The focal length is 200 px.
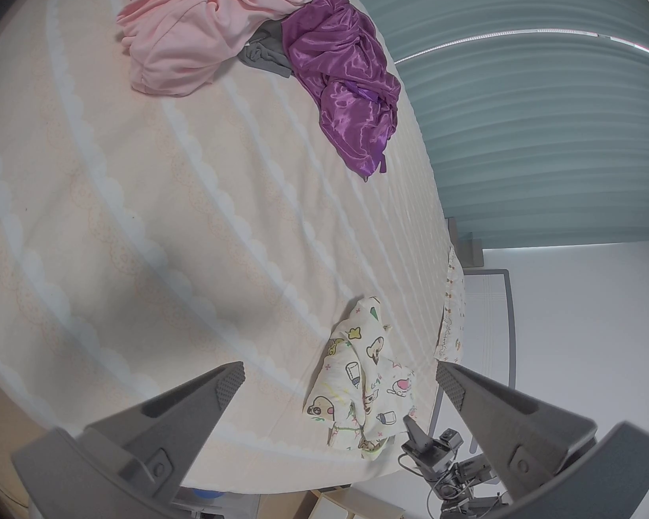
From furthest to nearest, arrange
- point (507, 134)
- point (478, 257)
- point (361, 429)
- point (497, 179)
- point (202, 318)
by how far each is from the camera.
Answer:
point (478, 257)
point (497, 179)
point (507, 134)
point (361, 429)
point (202, 318)

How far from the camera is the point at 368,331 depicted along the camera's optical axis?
272 millimetres

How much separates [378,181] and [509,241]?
5.819ft

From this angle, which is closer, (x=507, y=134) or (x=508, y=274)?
(x=507, y=134)

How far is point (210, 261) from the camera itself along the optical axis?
165 mm

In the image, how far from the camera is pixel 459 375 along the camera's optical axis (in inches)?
2.61

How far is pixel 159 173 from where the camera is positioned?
132 mm

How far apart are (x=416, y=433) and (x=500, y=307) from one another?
1.390 m

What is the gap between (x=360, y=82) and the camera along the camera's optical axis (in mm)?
255

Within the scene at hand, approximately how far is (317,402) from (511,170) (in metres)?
1.747

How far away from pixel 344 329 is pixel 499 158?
160.2 cm

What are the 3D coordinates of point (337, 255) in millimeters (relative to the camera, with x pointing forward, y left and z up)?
(302, -19, 7)

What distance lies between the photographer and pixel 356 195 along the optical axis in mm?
357

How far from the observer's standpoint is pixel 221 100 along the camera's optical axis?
16.9cm

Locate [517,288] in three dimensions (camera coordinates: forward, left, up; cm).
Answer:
(114.6, -144.2, -21.1)

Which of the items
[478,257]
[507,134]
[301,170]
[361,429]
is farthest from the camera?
[478,257]

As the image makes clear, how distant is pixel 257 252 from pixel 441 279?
1024mm

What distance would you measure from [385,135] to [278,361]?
41.2 cm

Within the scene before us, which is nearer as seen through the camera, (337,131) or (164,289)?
(164,289)

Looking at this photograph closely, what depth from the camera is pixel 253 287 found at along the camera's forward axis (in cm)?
19.5

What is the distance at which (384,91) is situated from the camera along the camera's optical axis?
29.2cm

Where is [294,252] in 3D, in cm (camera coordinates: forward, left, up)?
(23.9, 3.5, 0.8)

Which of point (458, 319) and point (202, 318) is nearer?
point (202, 318)
